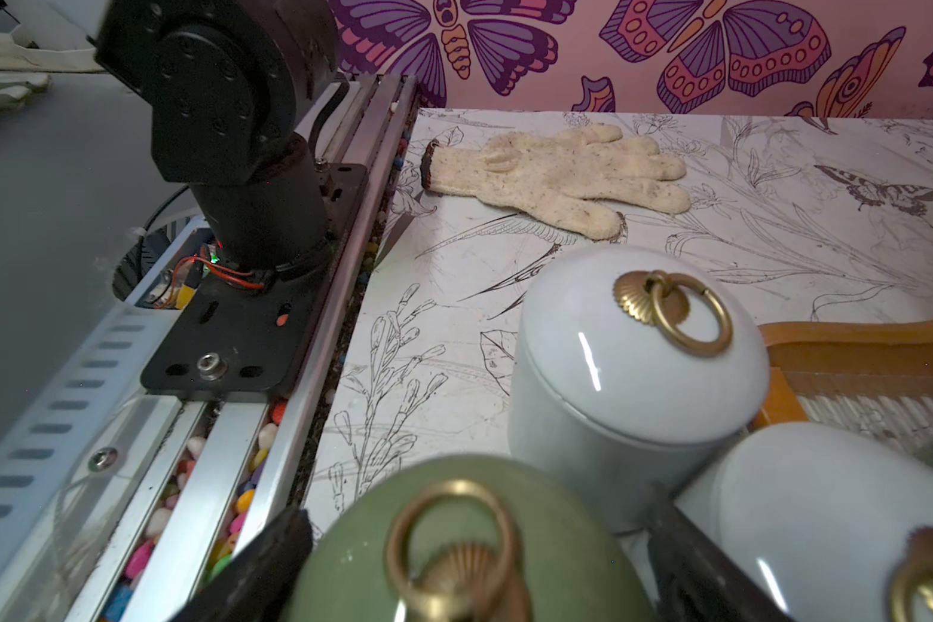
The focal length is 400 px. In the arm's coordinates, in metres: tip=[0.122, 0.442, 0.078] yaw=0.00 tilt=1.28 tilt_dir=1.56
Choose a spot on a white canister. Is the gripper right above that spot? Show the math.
White canister: at (627, 407)
Spot straight below the gripper: (479, 530)
Error right in the picture ~ 0.038 m
Error up in the picture ~ 0.024 m
Picture right, in the arm's axes = (cos(yaw), sin(yaw)) = (cos(0.00), sin(0.00)) = (1.000, 0.000)
Picture up, in the arm's axes = (-sin(yaw), cos(yaw)) = (0.000, 1.000)
Move = error right * picture right + error up * picture up = 0.038 * (1.000, 0.000) + 0.024 * (0.000, 1.000) = (0.038, 0.024) m
Goal = tip + move = (0.122, 0.442) + (0.038, 0.024) = (0.160, 0.466) m
Distance to move = sqrt(0.038**2 + 0.024**2) = 0.045 m
Lined up (within 0.02 m)? 0.045 >= 0.02, so no
